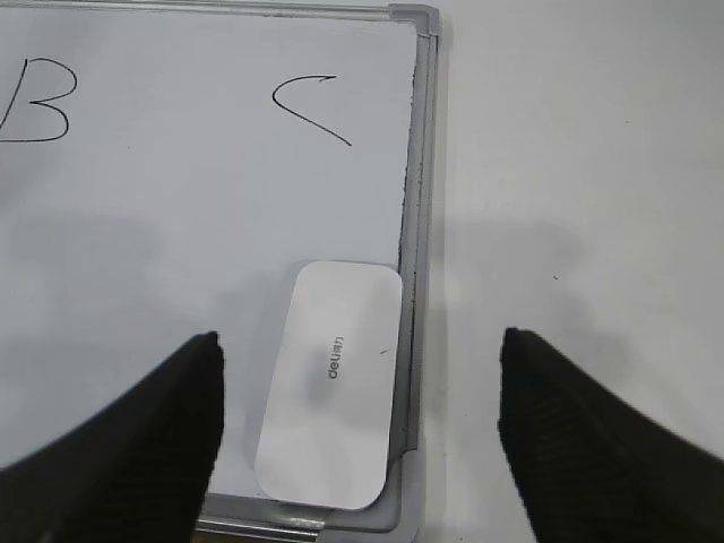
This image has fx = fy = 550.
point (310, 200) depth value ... 39cm
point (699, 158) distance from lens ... 41cm
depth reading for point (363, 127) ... 43cm
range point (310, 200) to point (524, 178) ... 16cm
